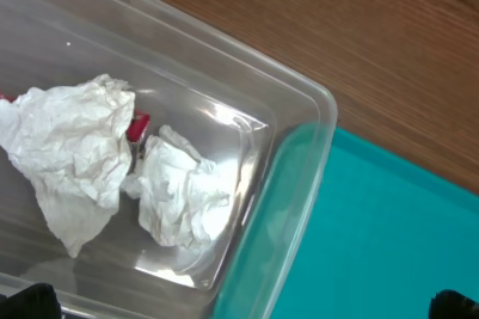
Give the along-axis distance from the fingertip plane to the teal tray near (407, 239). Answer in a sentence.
For the fingertips to be even with the teal tray near (407, 239), the arm must advance 256 mm.
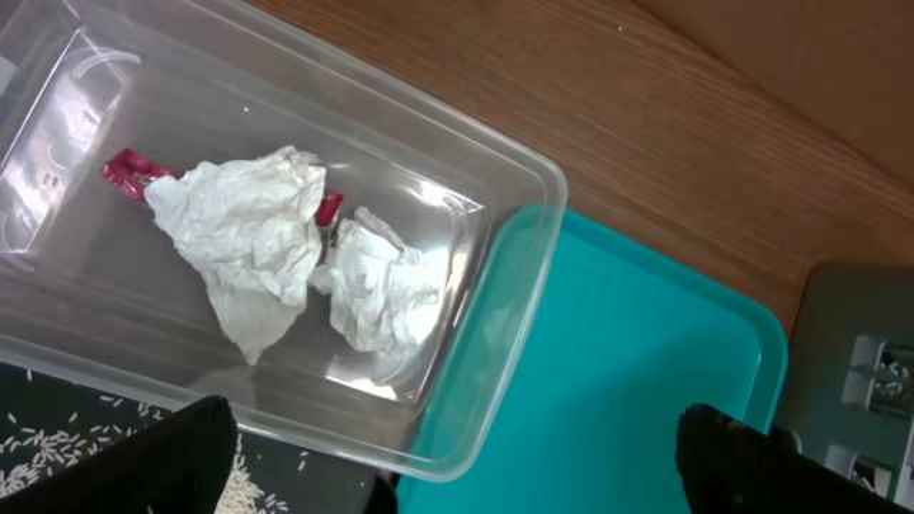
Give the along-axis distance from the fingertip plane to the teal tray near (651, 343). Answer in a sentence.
For the fingertips to be even with the teal tray near (651, 343), the arm must advance 256 mm.
